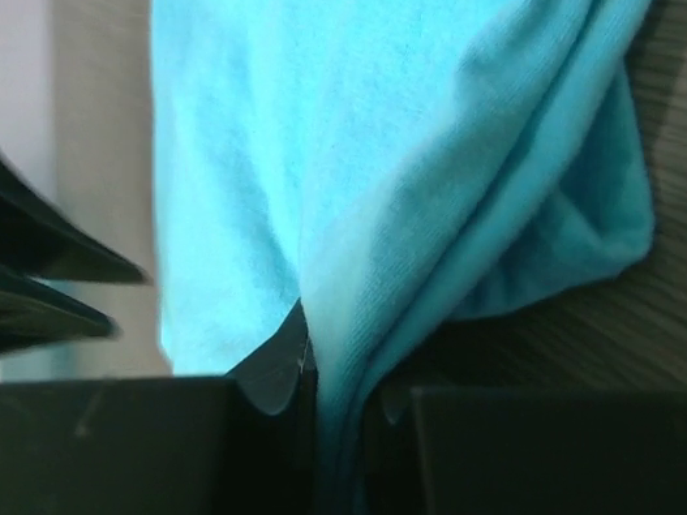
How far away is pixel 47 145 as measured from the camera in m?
0.589

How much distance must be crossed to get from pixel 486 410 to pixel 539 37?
0.265ft

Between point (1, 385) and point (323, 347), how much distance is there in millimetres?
64

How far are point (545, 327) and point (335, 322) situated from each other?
1.91 inches

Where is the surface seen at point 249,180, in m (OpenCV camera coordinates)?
(-0.033, -0.027, 0.181)

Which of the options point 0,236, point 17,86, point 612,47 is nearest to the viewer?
point 612,47

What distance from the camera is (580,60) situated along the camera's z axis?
8.9 cm

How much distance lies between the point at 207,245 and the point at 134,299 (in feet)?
0.649

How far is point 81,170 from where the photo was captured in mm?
459

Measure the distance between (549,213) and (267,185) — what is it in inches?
4.01

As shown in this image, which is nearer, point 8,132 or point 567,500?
point 567,500

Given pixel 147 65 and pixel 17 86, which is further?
pixel 17 86

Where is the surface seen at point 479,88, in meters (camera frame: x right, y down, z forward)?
(0.026, -0.032, 0.094)

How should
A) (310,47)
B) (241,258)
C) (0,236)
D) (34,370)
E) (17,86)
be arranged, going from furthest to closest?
(17,86) > (34,370) > (0,236) > (241,258) > (310,47)

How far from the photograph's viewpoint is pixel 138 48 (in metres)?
0.304

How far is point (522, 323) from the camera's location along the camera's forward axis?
117 mm

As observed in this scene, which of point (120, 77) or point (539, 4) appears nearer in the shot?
point (539, 4)

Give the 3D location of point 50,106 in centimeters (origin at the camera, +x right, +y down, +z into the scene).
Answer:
(-31.8, -16.4, 55.1)

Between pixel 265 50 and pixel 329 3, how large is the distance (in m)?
0.035

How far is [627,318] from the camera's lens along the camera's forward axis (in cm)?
9.8

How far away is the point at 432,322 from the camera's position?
0.317 feet

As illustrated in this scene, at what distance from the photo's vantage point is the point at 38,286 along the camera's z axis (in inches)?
10.02

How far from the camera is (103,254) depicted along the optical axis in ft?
0.917
